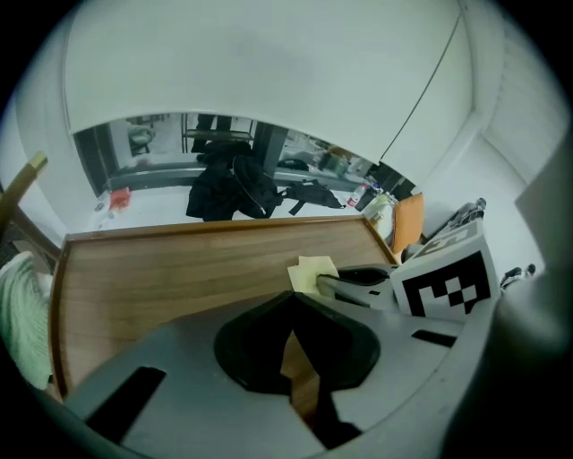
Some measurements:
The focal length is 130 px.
The point at (396, 207) is farther from the camera than the point at (330, 290) by 0.760 m.
From the viewpoint of this photo, the point at (226, 224) is 0.183 m away.
The z-distance from the camera to the point at (210, 250) is 0.165 m.
The distance from the point at (396, 207) to the point at (253, 278) is 1.192 m.
Measured from the camera, the point at (253, 278) is 0.168 m away.
The difference in camera distance, the point at (332, 205) minus the point at (231, 290), is 0.732 m.
